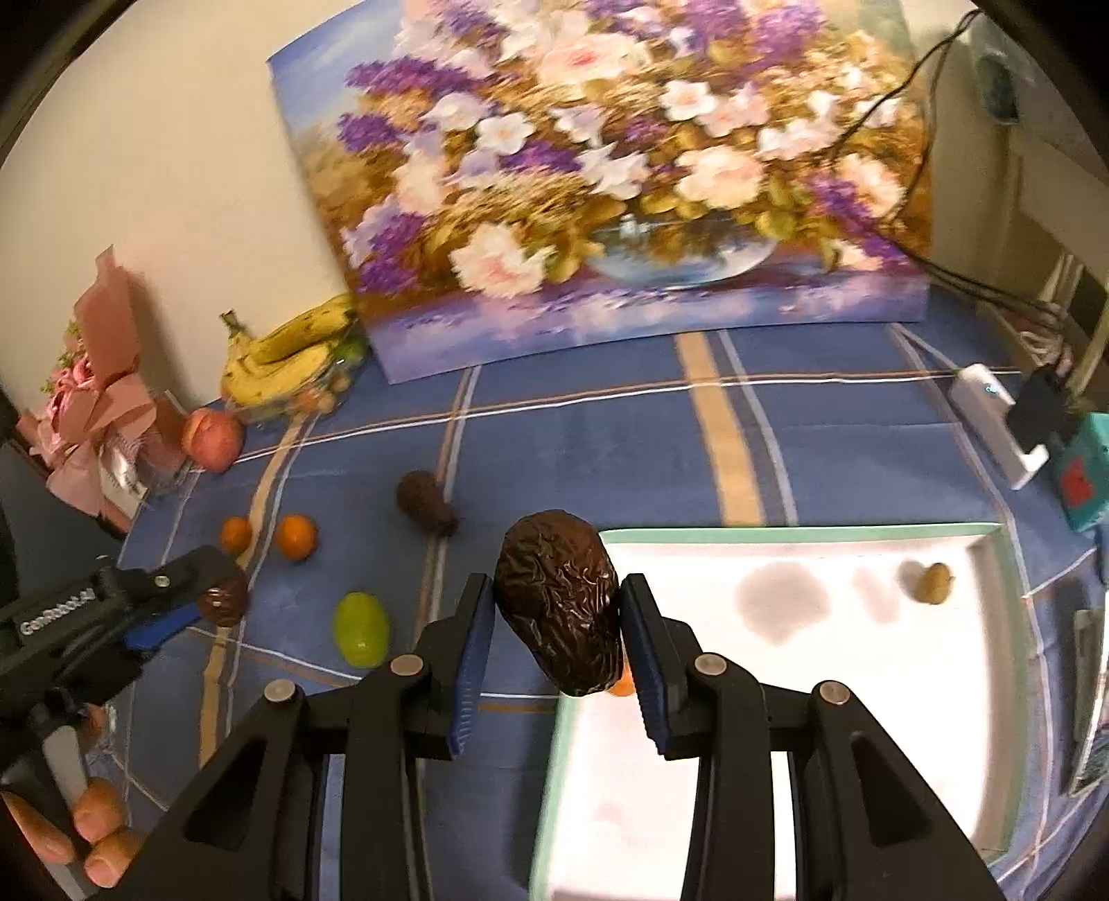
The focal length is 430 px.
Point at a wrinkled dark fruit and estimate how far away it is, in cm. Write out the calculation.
Position in the image: (556, 583)
Edge pixels: (511, 627), (617, 579)
Apparent size = √((617 − 511)² + (627 − 579)²) = 116 px
Actual size ≈ 3.2 cm
Distance from the camera = focal length × actual size / apparent size = 430 × 3.2 / 116 = 11.9 cm
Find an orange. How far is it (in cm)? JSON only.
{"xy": [294, 530], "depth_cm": 30.2}
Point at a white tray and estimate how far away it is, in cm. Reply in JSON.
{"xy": [802, 608], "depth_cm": 20.9}
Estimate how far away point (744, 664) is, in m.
0.202
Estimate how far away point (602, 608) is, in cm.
10.9
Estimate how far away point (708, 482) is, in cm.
26.7
